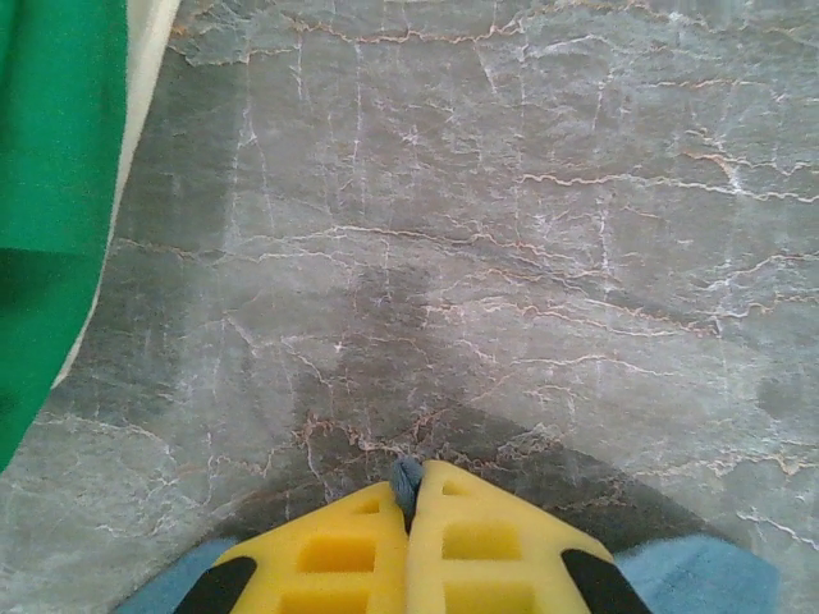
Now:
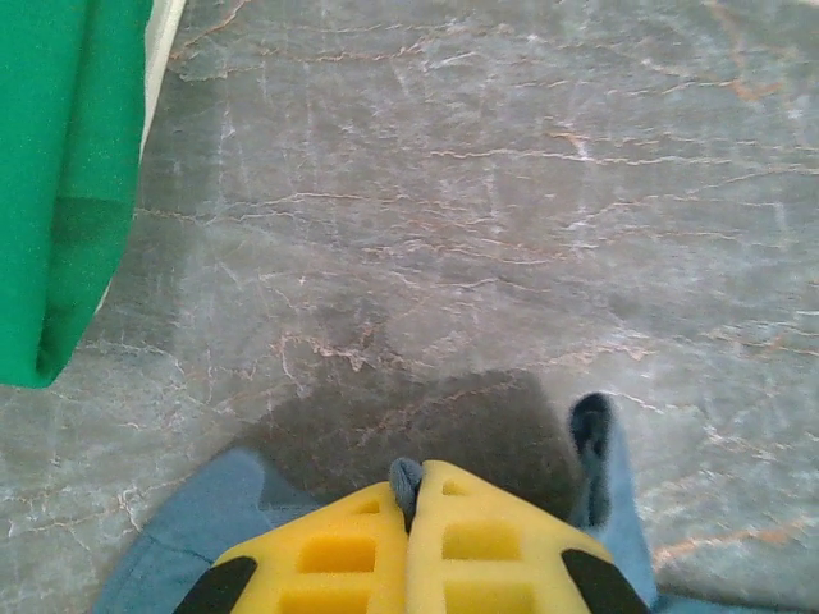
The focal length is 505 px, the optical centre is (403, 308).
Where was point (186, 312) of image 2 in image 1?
[181, 382]
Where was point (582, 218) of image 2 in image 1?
[728, 275]
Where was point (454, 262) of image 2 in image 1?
[547, 330]
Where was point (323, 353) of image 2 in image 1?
[362, 446]
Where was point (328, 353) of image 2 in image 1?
[369, 447]
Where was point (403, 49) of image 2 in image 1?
[494, 28]
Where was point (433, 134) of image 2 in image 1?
[528, 151]
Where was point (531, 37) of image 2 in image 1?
[674, 16]
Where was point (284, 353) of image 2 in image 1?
[310, 443]
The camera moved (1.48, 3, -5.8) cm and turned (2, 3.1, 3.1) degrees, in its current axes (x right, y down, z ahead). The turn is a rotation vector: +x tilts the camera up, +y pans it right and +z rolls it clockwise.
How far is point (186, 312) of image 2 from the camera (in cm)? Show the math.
In image 1: (181, 382)
Lens distortion: small
With the camera's turn undone = (181, 382) rotated by (-2, -3.1, -3.1) degrees = (151, 415)
Disparity in y = 415 - 312 = 103 px
Pixels from centre = 415 - 308 = 107 px
Depth = (focal length * move down - pixels from centre * move ahead) / disparity = (505 * 3 - 107 * (-5.8)) / 103 = (1515 - (-620.6)) / 103 = 2135.6 / 103 = 20.7 cm
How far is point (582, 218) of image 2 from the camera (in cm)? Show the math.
In image 1: (728, 275)
Lens distortion: small
With the camera's turn undone = (728, 275) rotated by (-2, -3.1, -3.1) degrees = (688, 277)
Disparity in x = 688 - 582 = 106 px
Pixels from centre = 688 - 403 = 285 px
Depth = (focal length * move right - pixels from centre * move ahead) / disparity = (505 * 1.48 - 285 * (-5.8)) / 106 = (747.4 - (-1653)) / 106 = 2400.4 / 106 = 22.6 cm
